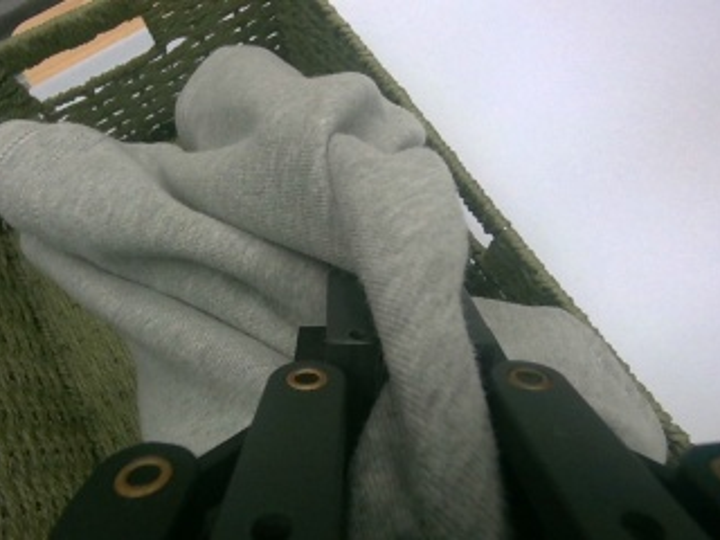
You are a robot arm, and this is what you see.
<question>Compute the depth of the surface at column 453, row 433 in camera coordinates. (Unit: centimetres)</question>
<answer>7.0 centimetres</answer>
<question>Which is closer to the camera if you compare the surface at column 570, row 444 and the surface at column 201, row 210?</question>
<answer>the surface at column 570, row 444</answer>
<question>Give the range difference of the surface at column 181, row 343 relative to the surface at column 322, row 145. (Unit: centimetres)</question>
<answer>2.4 centimetres</answer>
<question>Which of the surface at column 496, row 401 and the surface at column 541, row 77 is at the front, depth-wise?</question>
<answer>the surface at column 496, row 401</answer>
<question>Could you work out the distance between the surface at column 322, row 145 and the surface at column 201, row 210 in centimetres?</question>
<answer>4.0 centimetres</answer>
